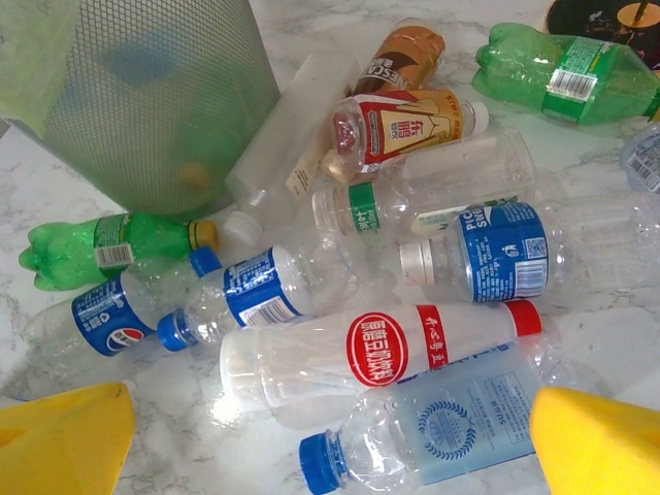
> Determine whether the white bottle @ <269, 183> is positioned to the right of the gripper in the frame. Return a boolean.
False
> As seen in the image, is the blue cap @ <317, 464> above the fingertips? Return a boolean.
False
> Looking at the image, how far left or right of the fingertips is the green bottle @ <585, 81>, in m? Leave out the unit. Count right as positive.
0.192
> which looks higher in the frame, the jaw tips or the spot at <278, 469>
The jaw tips
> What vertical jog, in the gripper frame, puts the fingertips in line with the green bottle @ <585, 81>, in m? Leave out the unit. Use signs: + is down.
-0.061
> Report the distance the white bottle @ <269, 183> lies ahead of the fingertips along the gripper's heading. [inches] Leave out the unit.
10.3
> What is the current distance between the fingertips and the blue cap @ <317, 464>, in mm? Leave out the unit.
162
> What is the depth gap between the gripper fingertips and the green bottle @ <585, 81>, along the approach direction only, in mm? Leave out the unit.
265
